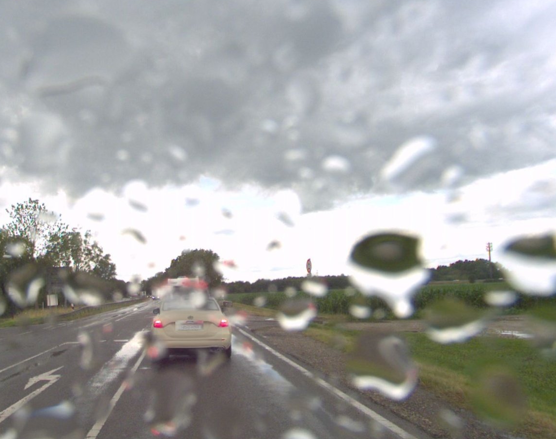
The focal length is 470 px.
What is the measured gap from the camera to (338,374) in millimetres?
8602

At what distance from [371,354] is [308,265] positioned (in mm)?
9897

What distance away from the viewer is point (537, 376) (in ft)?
35.9

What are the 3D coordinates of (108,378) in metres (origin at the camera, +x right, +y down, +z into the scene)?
(-2.91, 2.68, 7.41)

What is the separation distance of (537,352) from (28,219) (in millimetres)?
45623

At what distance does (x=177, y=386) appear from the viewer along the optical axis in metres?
9.20

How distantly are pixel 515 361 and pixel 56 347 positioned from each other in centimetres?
1214

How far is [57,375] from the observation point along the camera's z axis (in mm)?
7756

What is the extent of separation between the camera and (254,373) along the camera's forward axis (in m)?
8.13

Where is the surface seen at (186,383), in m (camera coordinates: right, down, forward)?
(-1.91, 3.33, 9.28)

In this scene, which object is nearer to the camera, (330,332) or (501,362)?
(501,362)

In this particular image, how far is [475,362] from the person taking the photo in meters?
12.8

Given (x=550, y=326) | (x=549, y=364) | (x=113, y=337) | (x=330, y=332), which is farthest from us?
(x=550, y=326)

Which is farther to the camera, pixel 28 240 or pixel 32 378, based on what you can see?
pixel 28 240

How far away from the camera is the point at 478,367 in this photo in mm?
12177

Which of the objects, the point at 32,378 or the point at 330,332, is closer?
the point at 32,378

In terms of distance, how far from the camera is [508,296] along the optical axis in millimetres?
33976

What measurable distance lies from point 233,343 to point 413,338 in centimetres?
995

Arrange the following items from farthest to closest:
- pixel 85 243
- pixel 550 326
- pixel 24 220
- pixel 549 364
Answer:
pixel 85 243, pixel 24 220, pixel 550 326, pixel 549 364

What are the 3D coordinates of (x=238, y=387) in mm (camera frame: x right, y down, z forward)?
(-618, 2512, 6969)

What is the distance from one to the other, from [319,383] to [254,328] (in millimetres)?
11405

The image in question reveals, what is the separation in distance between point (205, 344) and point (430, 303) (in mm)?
25977

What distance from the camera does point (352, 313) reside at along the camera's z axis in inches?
1282
